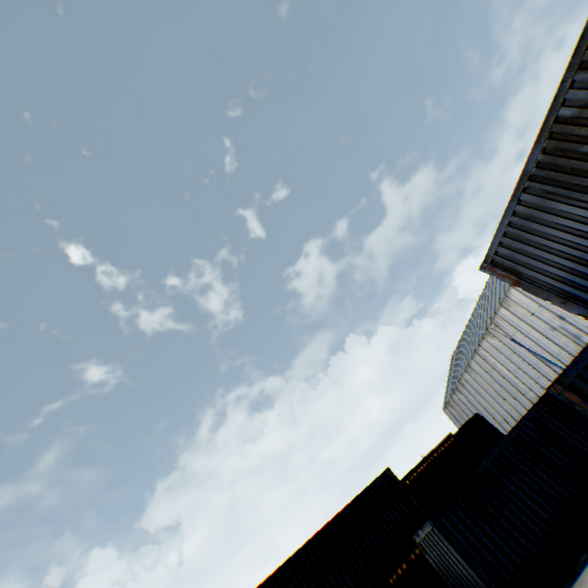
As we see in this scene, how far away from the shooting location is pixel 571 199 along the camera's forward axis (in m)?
6.49

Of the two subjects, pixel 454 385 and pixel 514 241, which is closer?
pixel 514 241

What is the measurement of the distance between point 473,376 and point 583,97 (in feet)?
145

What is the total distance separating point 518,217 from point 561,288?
2.03 metres

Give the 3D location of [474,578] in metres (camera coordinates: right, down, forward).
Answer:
(5.29, 8.33, 8.62)

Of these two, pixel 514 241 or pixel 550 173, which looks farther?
pixel 514 241

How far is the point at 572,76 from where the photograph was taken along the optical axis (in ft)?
18.8

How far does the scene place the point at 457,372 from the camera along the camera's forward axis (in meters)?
47.4

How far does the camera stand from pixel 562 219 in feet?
22.1

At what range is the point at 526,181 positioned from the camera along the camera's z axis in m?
7.01

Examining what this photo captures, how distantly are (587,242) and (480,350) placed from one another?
128ft

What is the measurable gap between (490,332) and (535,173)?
36779 mm

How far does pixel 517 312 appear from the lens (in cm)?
3306

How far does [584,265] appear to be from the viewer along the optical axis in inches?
266

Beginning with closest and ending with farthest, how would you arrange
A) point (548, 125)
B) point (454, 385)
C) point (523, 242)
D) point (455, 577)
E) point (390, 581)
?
point (548, 125) → point (523, 242) → point (455, 577) → point (390, 581) → point (454, 385)

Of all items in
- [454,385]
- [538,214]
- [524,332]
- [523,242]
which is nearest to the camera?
[538,214]

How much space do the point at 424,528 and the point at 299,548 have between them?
323 inches

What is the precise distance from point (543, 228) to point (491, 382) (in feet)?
132

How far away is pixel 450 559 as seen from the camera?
9.31 m

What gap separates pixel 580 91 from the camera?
18.8ft

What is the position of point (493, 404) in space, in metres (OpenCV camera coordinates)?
(27.08, 15.00, 39.84)

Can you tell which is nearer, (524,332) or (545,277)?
(545,277)

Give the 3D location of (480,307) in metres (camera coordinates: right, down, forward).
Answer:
(29.01, 2.08, 45.84)
